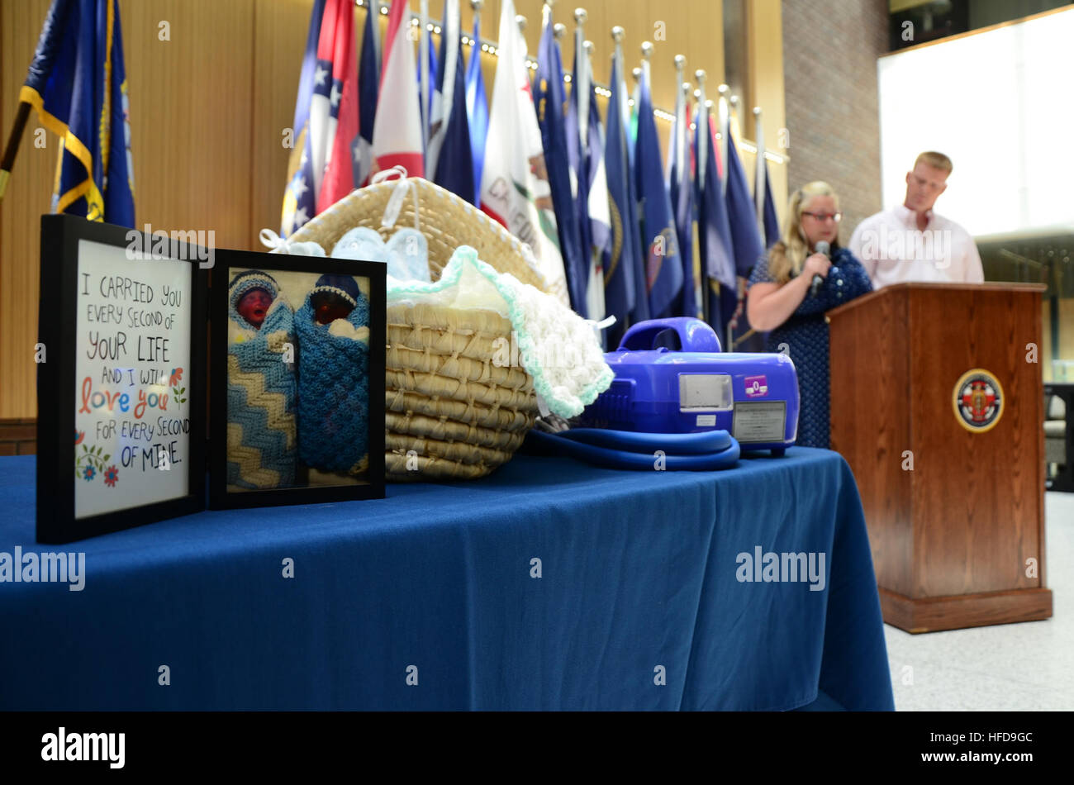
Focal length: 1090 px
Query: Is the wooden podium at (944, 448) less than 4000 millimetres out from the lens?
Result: Yes.
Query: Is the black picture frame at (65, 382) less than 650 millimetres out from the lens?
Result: No.
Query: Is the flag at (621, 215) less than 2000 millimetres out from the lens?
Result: No.
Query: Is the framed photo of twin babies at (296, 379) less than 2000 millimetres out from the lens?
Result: Yes.
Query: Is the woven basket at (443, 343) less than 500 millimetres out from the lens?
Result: No.
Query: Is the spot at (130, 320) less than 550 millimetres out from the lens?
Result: No.
